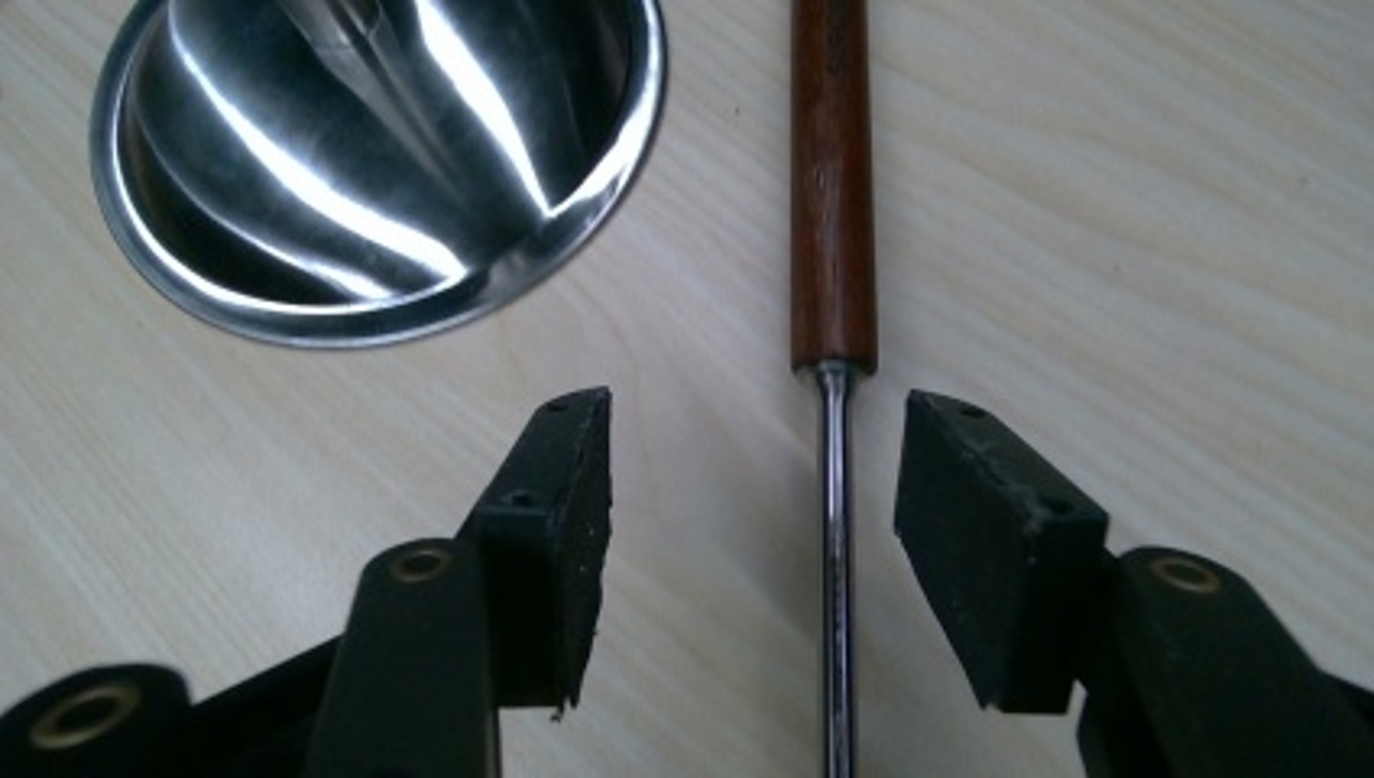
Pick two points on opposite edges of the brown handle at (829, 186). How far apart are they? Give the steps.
Physical span: about 1.6 cm
Endpoints: (795, 186), (870, 186)
Span in pixels = 870 - 795 = 75 px
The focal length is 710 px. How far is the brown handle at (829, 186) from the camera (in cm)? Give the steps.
Distance from the camera = focal length * physical span / span in pixels = 710 * 1.6 / 75 = 15.1 cm
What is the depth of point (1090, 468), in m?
0.148
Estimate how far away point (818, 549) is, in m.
0.146
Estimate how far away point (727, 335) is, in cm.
16.0
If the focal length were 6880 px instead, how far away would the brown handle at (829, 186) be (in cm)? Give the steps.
Distance from the camera = focal length * physical span / span in pixels = 6880 * 1.6 / 75 = 146.8 cm
